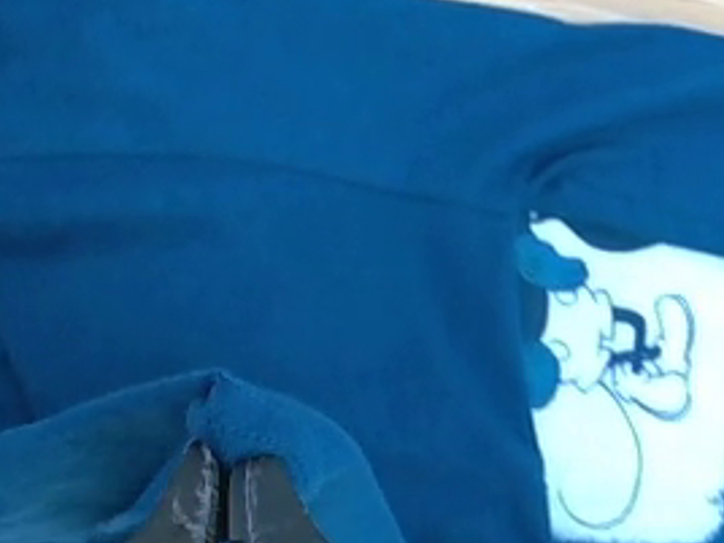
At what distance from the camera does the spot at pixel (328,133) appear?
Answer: Looks like 15.6 in.
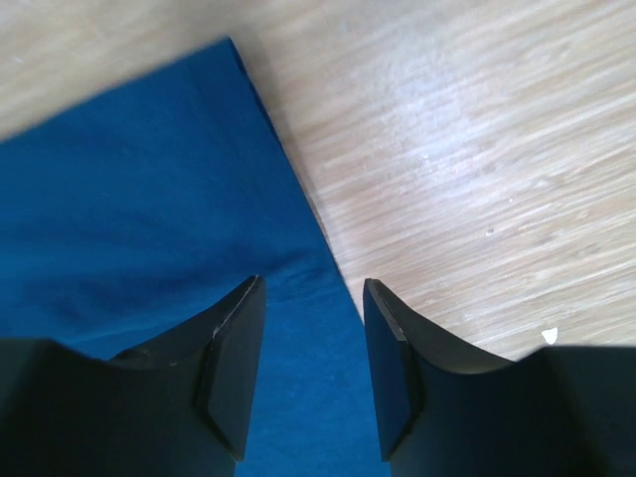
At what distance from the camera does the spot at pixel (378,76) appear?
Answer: Looks like 6.6 in.
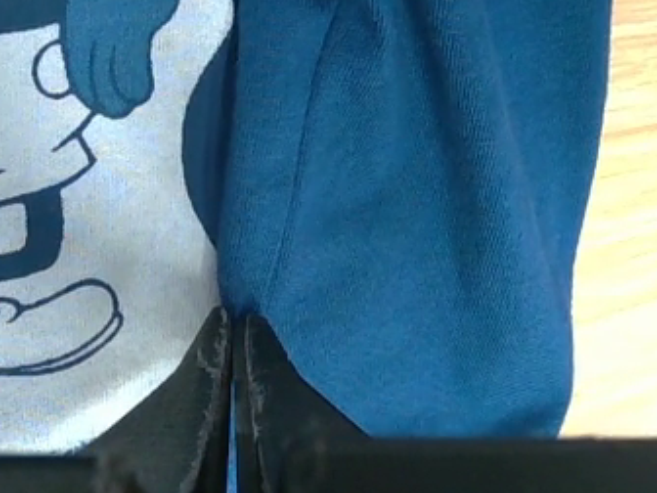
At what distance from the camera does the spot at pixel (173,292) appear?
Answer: Looks like 5.5 in.
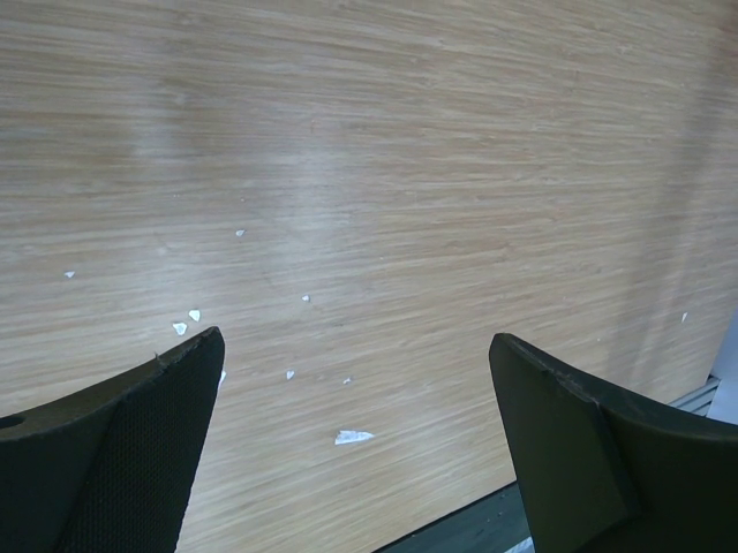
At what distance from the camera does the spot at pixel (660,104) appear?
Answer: Looks like 15.7 in.
